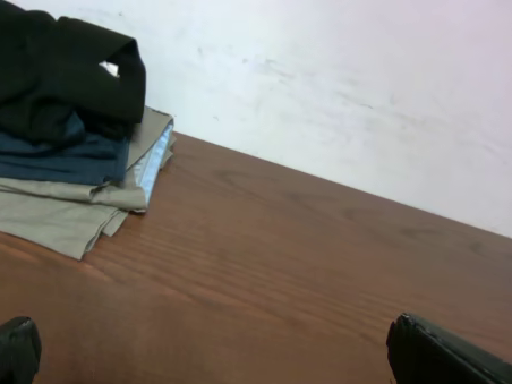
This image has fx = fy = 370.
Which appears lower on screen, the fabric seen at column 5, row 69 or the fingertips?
The fingertips are lower in the 2D image.
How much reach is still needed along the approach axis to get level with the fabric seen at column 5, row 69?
Estimated 29.9 centimeters.
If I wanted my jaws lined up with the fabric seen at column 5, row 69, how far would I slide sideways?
About 20.1 centimeters left.
